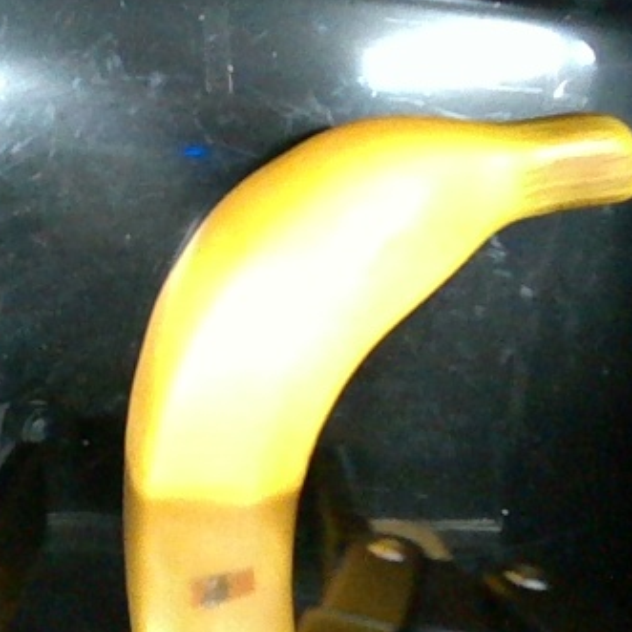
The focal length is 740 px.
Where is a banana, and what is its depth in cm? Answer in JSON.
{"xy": [316, 256], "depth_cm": 11.8}
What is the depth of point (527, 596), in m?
0.102
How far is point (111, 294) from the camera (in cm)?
16.3
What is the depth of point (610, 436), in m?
0.170
